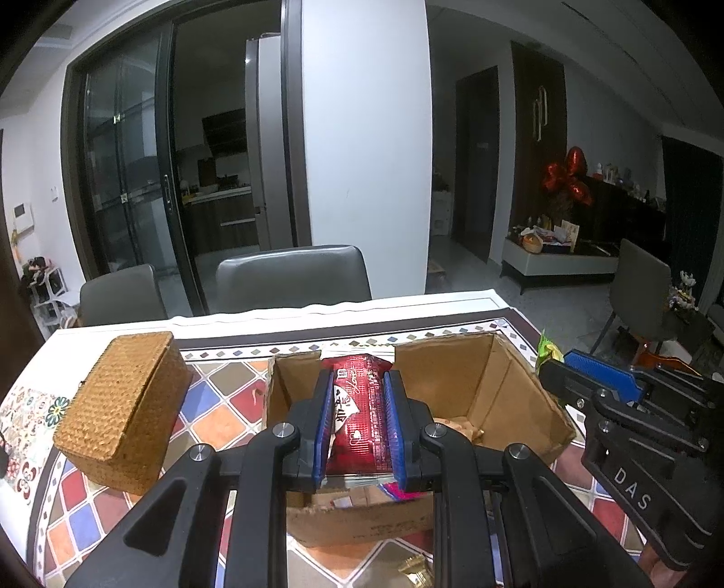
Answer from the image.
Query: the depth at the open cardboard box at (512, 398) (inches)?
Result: Looks like 9.6 inches.
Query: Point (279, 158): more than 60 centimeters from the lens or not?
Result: yep
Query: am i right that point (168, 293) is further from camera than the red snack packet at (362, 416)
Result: yep
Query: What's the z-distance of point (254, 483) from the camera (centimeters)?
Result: Approximately 5.3 centimeters.
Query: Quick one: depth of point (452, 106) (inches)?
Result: Close to 105.0 inches.
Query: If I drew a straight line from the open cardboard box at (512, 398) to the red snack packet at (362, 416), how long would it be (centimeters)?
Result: Straight line: 21.7 centimeters.
